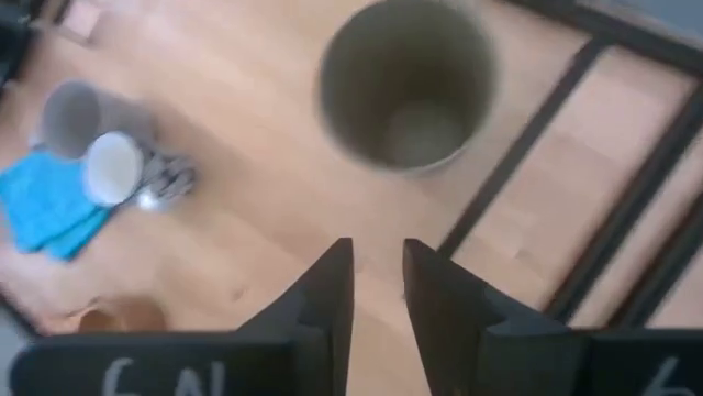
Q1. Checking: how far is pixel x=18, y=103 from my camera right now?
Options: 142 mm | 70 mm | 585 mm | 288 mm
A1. 585 mm

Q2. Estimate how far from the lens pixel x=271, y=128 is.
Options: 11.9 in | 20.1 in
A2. 11.9 in

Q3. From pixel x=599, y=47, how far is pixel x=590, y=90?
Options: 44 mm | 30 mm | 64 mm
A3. 44 mm

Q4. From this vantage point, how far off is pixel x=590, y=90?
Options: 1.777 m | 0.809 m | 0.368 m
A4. 0.368 m

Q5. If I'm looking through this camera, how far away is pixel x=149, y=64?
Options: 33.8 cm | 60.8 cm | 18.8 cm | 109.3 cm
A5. 33.8 cm

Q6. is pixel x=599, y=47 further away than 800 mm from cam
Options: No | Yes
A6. No

